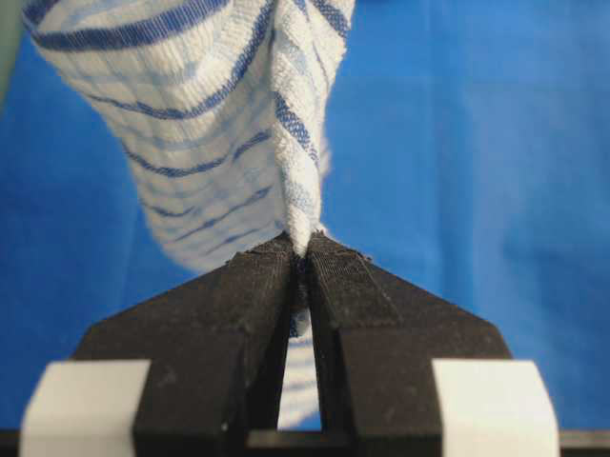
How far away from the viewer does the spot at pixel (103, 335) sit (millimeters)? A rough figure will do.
91 mm
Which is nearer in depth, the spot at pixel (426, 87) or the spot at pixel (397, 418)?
the spot at pixel (397, 418)
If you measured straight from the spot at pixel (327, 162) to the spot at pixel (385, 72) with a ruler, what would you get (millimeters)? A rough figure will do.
127 mm
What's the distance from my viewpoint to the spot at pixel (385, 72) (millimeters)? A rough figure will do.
635 mm
